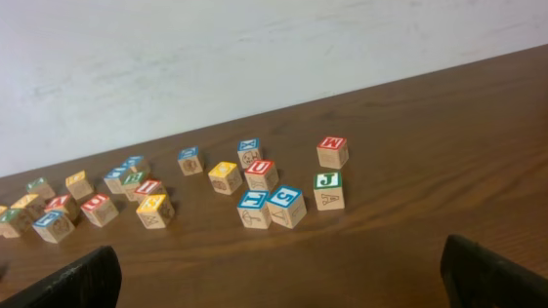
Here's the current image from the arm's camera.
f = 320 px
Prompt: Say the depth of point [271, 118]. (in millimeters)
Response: 593

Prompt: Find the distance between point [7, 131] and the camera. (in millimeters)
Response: 615

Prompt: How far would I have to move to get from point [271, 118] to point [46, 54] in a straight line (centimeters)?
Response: 40.9

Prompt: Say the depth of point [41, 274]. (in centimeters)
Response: 37.3

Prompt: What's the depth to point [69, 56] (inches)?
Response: 21.7

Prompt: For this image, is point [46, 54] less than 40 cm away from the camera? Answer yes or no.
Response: No

